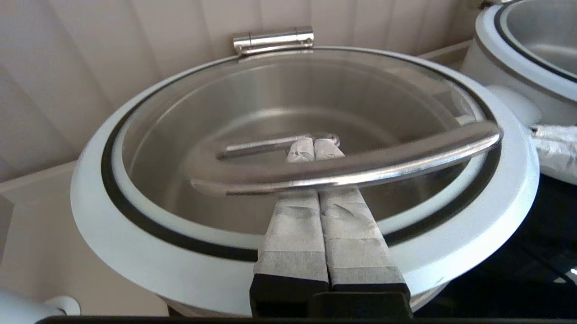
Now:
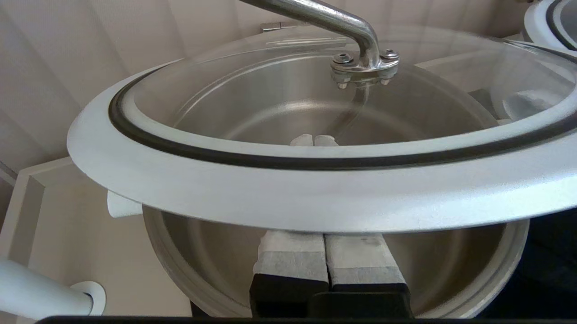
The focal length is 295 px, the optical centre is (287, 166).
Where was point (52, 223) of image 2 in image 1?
[23, 240]
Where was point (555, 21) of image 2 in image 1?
[502, 27]
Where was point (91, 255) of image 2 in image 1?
[65, 270]
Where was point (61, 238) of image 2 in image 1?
[32, 254]
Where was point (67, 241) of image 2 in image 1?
[40, 257]
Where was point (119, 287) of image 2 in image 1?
[94, 299]
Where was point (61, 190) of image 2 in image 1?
[32, 206]
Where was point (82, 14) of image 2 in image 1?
[50, 28]
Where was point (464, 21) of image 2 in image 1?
[426, 28]
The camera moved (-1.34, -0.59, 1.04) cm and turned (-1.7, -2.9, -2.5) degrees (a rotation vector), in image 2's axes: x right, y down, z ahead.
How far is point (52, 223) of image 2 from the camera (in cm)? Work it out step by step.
Same point in image 1: (23, 240)
Lens distortion: small
Corrected for the turn = (23, 240) rotated by (1.7, 2.9, 2.5) degrees = (48, 217)
Shift in y = 217 - 223 = -6 px, too small to triangulate
Depth ≈ 36.2 cm
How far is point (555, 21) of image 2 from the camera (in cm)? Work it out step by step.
Same point in image 1: (502, 27)
Lens distortion: small
Corrected for the turn = (502, 27) rotated by (1.7, 2.9, 2.5) degrees = (536, 21)
Shift in x = 536 - 555 = -19 px
Pixels from centre = 536 - 287 = 249 px
Depth = (focal length * move right - pixels from centre * move ahead) / shift = (295 * (-1.34) - 249 * 1.04) / (-19) = (-395.3 - 258.96) / (-19) = -654.26 / (-19) = 34.4 cm
